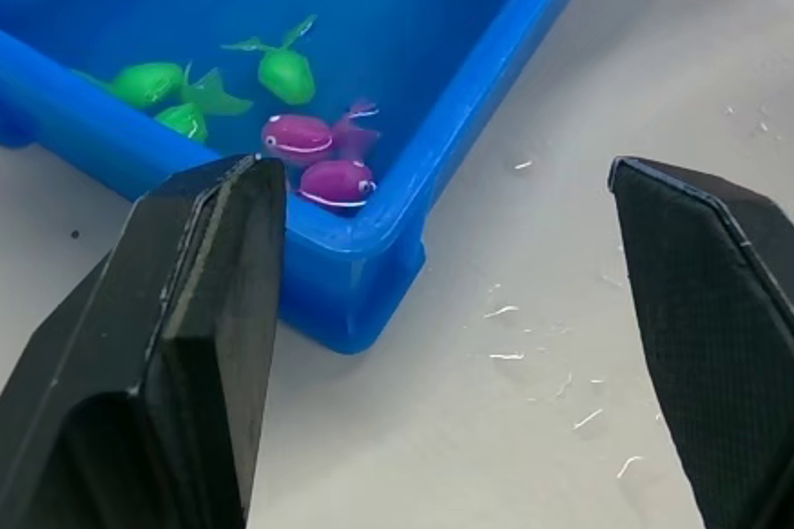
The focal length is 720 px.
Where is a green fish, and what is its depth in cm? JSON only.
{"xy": [191, 118], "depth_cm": 23.1}
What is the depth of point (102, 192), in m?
0.231
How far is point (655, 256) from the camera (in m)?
0.087
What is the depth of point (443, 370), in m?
0.223
